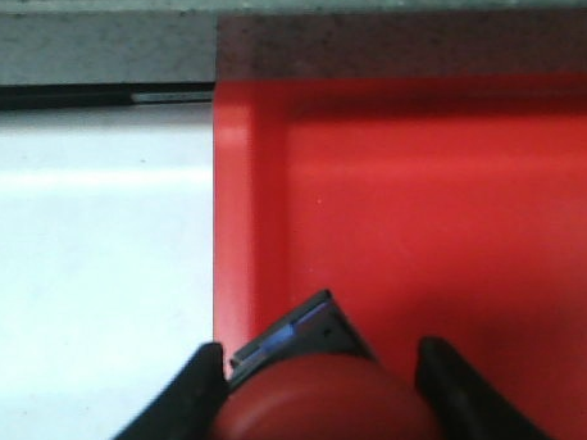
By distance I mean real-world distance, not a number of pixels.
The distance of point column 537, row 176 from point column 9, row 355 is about 20.4 centimeters.
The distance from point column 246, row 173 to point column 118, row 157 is 6.3 centimeters.
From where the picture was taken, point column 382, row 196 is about 23.8 centimeters away.
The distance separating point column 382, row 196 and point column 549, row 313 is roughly 7.4 centimeters.
